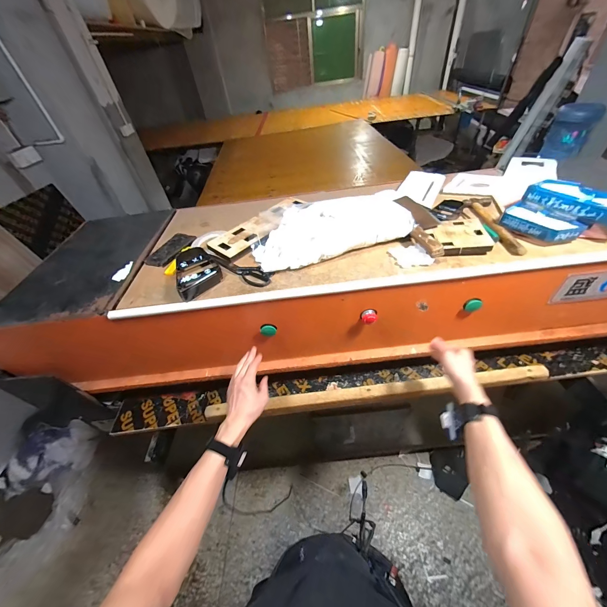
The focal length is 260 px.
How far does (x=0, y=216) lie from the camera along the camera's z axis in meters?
1.626

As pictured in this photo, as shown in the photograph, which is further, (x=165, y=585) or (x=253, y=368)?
(x=253, y=368)

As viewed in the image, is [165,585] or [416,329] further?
[416,329]

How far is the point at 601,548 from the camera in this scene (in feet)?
3.685

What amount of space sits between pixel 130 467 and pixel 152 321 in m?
1.534

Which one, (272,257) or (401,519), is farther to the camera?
(401,519)

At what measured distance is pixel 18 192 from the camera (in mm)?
1771

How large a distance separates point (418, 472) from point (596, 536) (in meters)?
0.705

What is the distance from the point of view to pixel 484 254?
2.089 feet

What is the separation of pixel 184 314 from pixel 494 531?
677 mm

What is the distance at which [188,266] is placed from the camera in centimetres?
70.0

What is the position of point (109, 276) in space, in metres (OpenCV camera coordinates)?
(-0.521, -0.072, 0.711)

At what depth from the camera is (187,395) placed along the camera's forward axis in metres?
0.858

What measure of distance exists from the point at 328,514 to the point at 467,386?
4.153ft

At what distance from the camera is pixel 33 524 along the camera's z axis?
1.487m

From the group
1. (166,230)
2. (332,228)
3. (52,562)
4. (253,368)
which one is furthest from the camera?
(52,562)

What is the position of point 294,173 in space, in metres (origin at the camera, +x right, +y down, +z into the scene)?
(-0.079, -1.124, 2.286)

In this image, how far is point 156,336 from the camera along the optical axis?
71.0cm

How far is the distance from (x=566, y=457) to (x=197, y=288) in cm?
184.6

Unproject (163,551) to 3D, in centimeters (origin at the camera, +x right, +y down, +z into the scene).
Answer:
(-20.3, 35.9, 38.3)

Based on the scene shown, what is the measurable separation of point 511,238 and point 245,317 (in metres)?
0.683

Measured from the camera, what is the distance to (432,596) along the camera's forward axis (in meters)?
1.142

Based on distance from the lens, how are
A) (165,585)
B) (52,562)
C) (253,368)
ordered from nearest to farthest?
(165,585), (253,368), (52,562)
